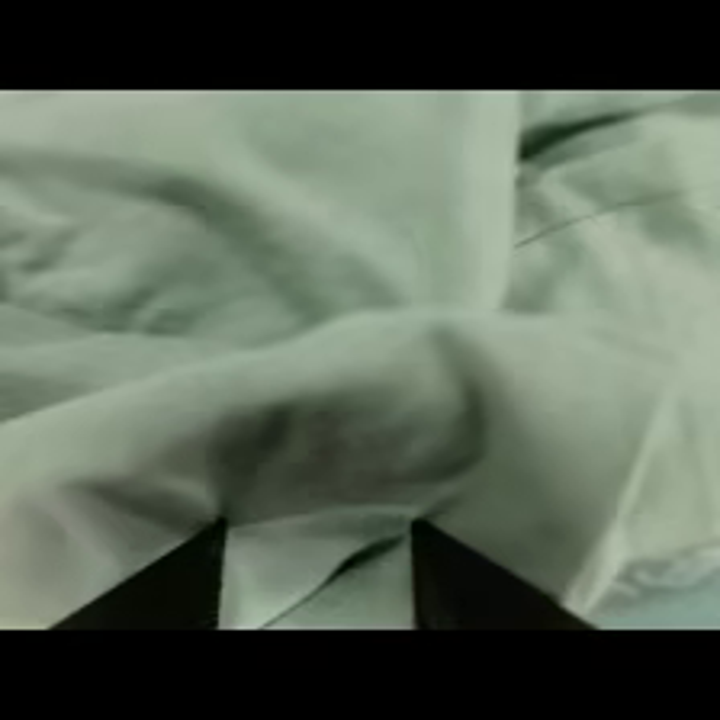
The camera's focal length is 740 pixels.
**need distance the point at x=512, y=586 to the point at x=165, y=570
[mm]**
72

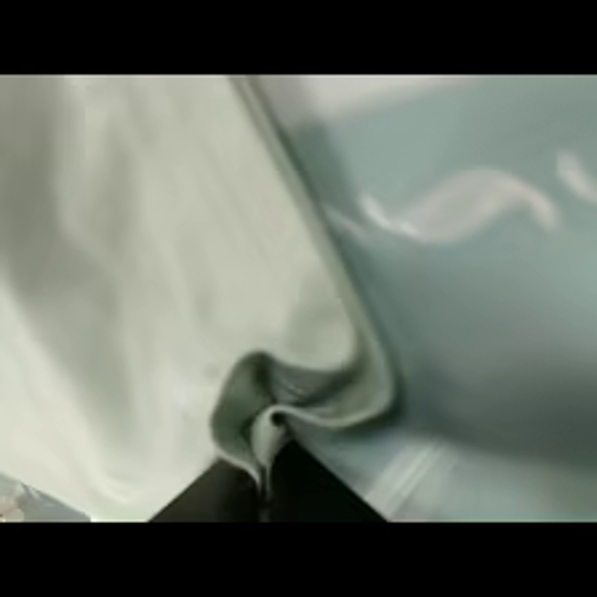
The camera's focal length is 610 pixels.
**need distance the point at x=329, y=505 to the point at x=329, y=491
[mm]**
8

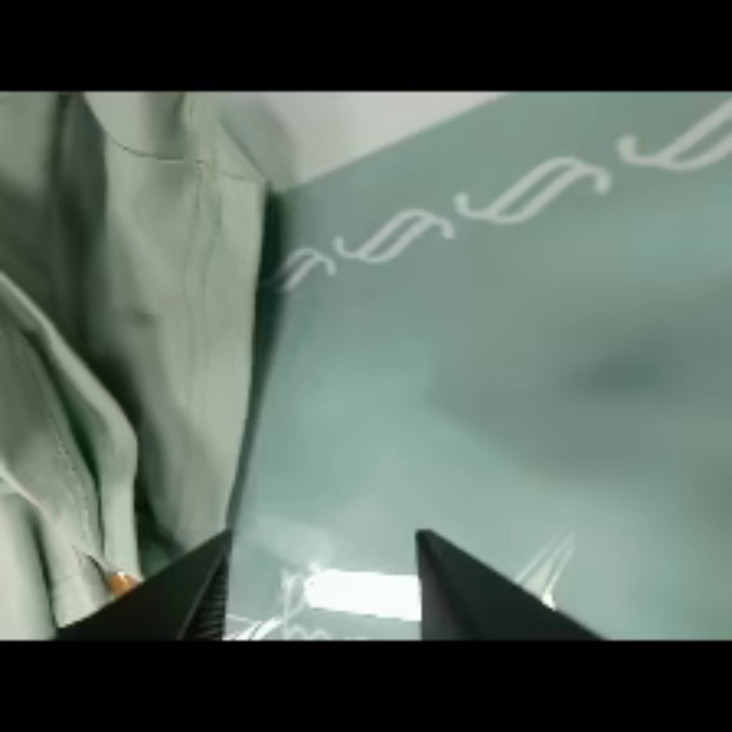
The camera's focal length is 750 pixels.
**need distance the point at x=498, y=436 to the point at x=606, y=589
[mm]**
46

